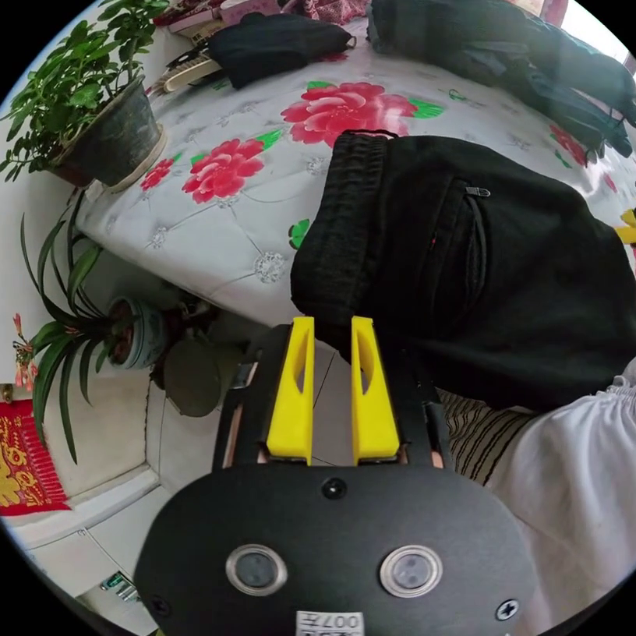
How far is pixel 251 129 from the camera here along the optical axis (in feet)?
0.87

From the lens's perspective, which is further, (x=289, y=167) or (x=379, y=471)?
(x=289, y=167)

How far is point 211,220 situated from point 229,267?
75 mm

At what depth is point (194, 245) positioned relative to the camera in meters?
0.24

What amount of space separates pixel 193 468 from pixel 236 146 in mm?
1644

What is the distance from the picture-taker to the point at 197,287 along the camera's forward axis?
26.1cm

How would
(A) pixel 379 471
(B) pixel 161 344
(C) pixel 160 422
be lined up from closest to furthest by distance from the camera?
(A) pixel 379 471
(B) pixel 161 344
(C) pixel 160 422

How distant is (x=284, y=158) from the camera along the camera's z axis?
0.24 m

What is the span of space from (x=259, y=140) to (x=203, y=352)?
710 mm

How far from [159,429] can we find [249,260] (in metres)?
1.66

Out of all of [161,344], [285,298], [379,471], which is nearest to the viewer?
[379,471]

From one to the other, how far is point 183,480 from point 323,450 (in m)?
1.08

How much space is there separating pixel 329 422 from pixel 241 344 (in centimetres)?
57.8

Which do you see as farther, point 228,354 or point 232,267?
point 228,354

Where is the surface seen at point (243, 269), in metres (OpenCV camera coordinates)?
(-0.080, -0.052, 0.225)

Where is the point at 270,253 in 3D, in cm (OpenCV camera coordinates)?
(-5.0, -6.6, 22.0)

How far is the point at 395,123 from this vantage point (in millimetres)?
224

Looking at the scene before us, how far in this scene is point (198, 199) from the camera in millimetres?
252

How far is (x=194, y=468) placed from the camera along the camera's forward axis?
110.4 centimetres

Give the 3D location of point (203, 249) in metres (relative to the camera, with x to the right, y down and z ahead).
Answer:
(-0.139, -0.081, 0.239)

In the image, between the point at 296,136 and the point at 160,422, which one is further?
the point at 160,422

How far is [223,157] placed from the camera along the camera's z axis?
264 millimetres

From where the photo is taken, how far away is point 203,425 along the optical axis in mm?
1125
